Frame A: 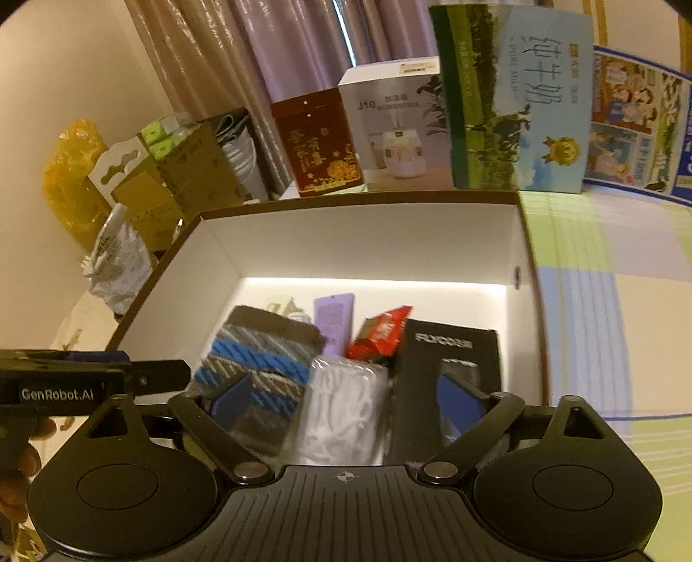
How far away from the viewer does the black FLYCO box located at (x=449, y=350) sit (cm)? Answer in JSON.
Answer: {"result_cm": 22.4}
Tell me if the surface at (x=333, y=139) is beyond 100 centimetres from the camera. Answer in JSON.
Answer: {"result": false}
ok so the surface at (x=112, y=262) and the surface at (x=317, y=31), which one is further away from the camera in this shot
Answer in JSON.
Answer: {"result": "surface at (x=317, y=31)"}
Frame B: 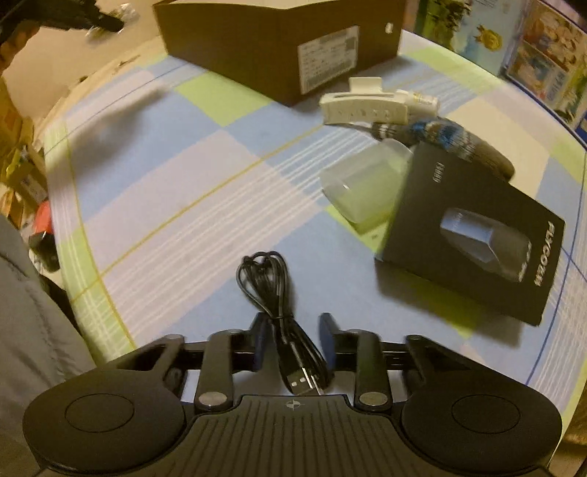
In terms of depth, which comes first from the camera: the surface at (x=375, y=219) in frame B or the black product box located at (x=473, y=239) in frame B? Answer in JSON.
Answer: {"result": "black product box located at (x=473, y=239) in frame B"}
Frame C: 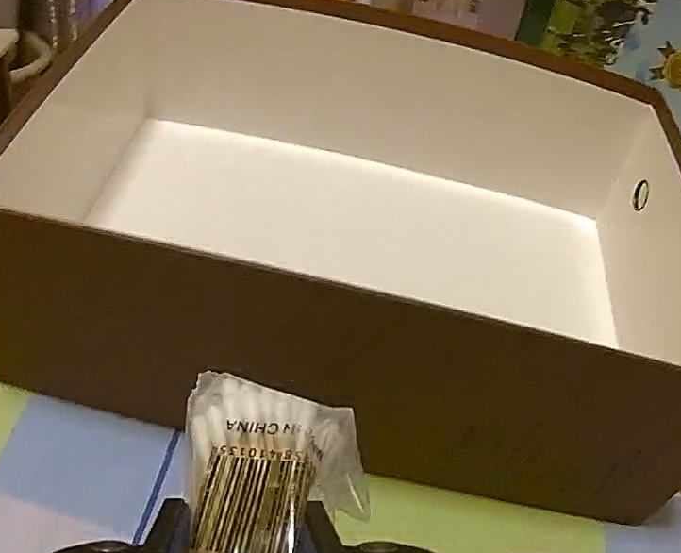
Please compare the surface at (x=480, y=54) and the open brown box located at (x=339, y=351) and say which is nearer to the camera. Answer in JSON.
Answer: {"result": "open brown box located at (x=339, y=351)"}
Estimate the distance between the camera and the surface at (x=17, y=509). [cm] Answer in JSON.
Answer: {"result_cm": 26.6}
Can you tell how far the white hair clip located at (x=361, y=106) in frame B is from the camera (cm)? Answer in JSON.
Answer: {"result_cm": 22.8}
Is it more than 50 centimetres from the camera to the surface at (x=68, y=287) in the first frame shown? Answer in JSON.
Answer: {"result": true}
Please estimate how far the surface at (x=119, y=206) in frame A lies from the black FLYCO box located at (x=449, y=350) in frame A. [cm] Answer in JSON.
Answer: {"result_cm": 97.7}
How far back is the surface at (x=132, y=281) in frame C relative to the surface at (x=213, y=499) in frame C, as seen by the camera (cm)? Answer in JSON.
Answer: {"result_cm": 11.0}
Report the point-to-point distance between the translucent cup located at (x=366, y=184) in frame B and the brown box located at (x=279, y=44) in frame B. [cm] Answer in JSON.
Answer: {"result_cm": 15.7}
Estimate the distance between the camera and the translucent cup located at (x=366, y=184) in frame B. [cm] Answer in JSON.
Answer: {"result_cm": 21.1}
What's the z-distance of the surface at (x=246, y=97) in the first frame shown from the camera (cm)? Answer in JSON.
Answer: {"result_cm": 120.0}
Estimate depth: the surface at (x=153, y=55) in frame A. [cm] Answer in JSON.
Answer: {"result_cm": 106.9}
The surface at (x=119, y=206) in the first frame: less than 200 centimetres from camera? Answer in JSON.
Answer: {"result": true}
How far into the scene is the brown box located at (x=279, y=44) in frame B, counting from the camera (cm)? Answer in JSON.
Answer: {"result_cm": 20.2}
